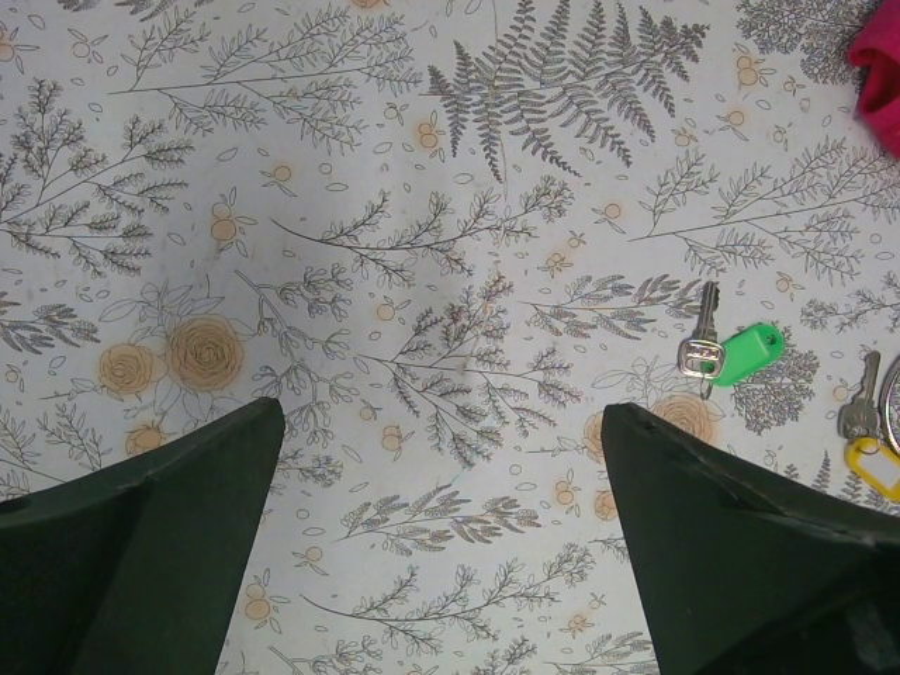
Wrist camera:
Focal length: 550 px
Question: left or right: which way does the metal key near 701,355 go to reach the yellow tag near 873,460?
Answer: right

Question: Taking the red cloth near 876,45 as reference, does the metal key near 701,355 lie to the right or left of it in the picture?
Answer: left

Question: To get the red cloth near 876,45 to the yellow tag near 873,460, which way does it have to go in the frame: down or up?
Answer: down

